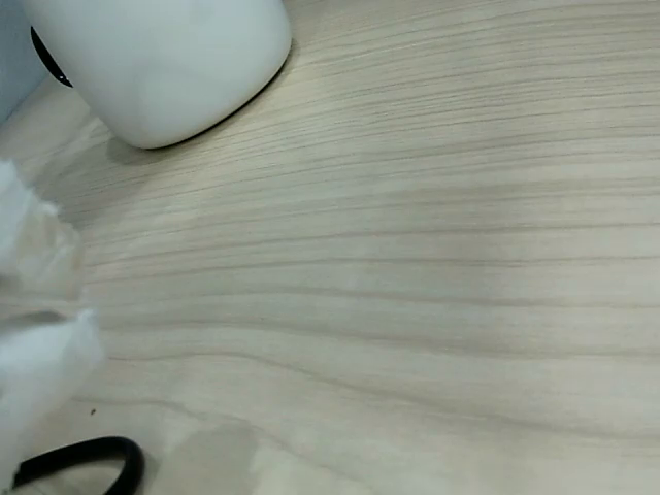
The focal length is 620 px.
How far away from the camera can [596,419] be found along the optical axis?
85 mm

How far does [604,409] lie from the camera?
86 mm

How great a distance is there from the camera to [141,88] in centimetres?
18.6

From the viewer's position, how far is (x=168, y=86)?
0.188 m
